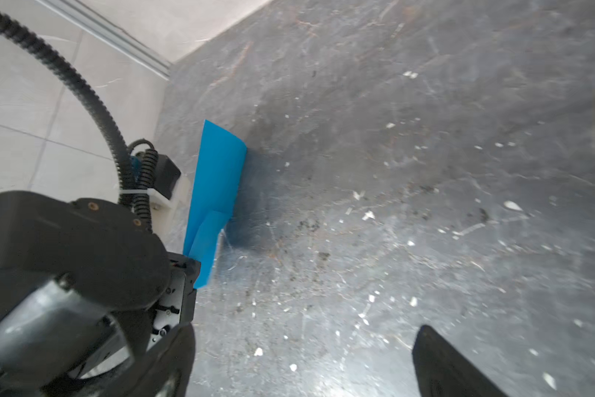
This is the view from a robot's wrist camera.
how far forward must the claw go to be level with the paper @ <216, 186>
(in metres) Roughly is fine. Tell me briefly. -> It's 0.24 m.
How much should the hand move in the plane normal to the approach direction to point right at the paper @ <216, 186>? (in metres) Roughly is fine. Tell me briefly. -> Go 0.11 m to the left and 0.06 m down.
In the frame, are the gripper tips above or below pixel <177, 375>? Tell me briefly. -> The gripper tips appear above pixel <177, 375> in the frame.
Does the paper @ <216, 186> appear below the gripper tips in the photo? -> No.
